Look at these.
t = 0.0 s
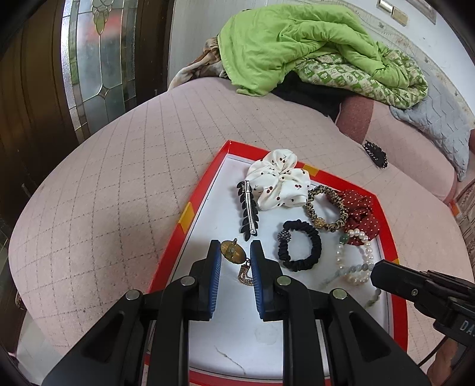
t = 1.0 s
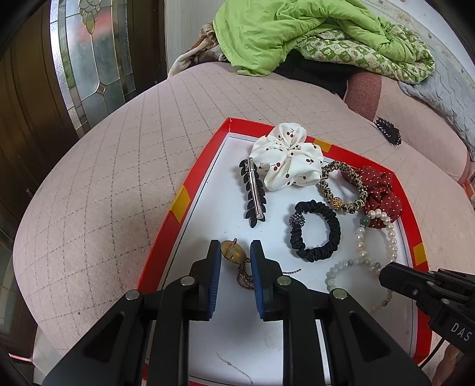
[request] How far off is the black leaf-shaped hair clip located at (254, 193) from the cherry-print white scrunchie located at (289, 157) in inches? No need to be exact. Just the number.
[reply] 2
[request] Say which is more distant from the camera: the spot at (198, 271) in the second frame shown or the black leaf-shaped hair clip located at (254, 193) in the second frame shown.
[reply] black leaf-shaped hair clip located at (254, 193) in the second frame shown
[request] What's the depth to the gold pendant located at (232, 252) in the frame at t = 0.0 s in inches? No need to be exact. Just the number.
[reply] 5
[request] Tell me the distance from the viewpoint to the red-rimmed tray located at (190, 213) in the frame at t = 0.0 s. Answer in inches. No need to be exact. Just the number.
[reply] 6
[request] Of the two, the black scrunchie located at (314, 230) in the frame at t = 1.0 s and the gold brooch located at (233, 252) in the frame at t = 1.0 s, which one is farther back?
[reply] black scrunchie
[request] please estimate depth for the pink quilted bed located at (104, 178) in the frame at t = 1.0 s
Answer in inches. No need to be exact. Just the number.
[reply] 7
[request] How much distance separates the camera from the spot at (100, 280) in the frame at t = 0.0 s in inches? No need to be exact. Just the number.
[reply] 5
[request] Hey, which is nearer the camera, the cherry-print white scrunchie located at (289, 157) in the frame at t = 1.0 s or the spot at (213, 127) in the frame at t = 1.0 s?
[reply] cherry-print white scrunchie located at (289, 157) in the frame at t = 1.0 s
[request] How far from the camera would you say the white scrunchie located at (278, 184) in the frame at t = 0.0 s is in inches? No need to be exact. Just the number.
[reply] 7
